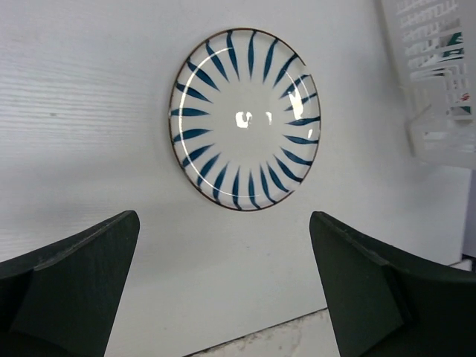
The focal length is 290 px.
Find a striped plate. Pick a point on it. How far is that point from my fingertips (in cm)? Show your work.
Where the fingertips would meet: at (224, 216), depth ≈ 14.9 cm
Striped plate: at (245, 113), depth ≈ 33.4 cm
Forward = object depth − fingertip depth = 33.4 − 14.9 = 18.5 cm
Right of the fingertips ≈ 1.8 cm
Down from the fingertips ≈ -9.7 cm
Total distance = √(forward² + right² + down²) = √(18.5² + 1.8² + (-9.7)²) = 21.0 cm
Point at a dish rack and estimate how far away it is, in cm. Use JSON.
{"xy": [430, 31], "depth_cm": 37.9}
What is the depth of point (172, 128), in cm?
29.4
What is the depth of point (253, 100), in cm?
33.6
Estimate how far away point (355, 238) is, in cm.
10.2
